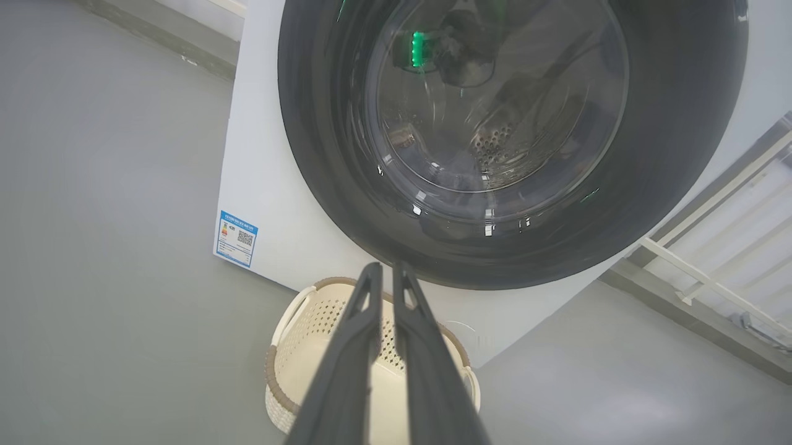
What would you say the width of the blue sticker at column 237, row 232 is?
7.1 centimetres
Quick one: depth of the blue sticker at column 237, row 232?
52.8 centimetres
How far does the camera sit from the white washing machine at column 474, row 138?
38.6 centimetres
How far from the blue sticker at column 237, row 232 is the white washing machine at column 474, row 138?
42.4 centimetres
